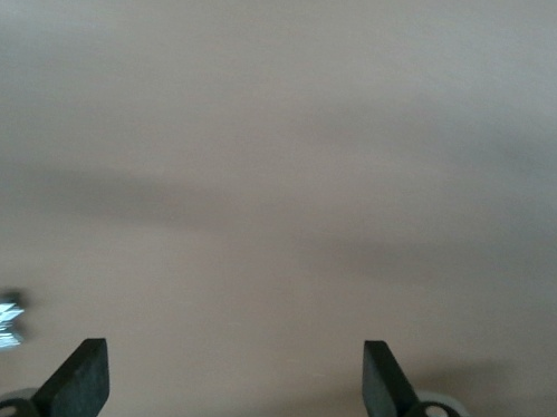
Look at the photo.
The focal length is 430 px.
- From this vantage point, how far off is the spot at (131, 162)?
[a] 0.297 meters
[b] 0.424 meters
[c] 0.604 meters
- a
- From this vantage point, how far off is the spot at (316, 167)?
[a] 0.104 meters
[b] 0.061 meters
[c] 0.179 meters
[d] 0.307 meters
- d
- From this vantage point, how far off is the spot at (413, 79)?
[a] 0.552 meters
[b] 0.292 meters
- b
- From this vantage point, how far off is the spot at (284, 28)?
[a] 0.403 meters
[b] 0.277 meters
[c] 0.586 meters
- b
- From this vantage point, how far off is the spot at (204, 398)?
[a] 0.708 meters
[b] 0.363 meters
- b
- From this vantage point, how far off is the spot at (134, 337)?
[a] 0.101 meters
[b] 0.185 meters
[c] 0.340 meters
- c
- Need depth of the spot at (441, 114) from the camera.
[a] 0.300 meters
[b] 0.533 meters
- a
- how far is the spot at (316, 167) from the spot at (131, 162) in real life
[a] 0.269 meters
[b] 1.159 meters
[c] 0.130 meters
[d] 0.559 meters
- c
